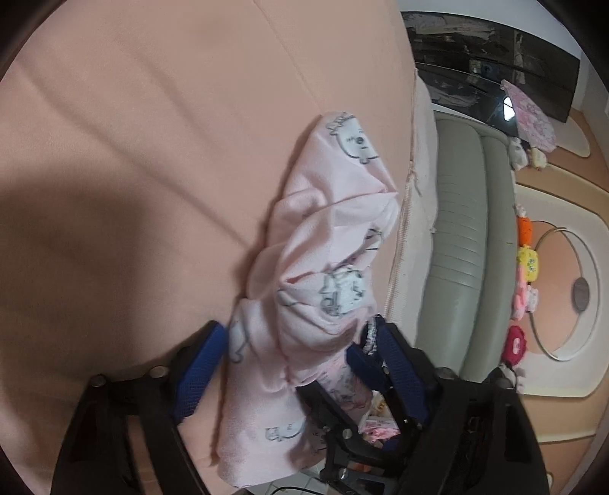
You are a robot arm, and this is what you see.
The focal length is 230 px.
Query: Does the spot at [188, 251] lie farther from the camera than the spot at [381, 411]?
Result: Nope.
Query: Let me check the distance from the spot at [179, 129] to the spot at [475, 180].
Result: 131.6 centimetres.
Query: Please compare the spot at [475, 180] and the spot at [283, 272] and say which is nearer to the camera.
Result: The spot at [283, 272].
